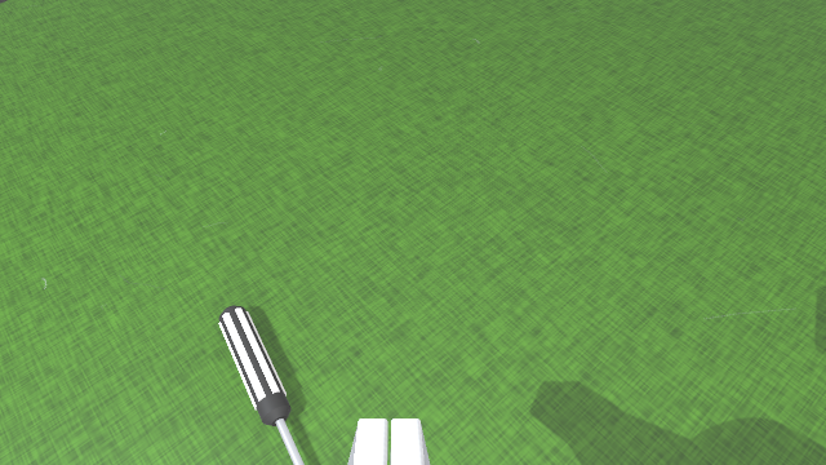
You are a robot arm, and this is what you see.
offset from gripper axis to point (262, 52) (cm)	10 to the left, 13 up
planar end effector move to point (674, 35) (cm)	21 to the right, 14 up
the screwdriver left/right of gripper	left
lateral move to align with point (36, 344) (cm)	17 to the left
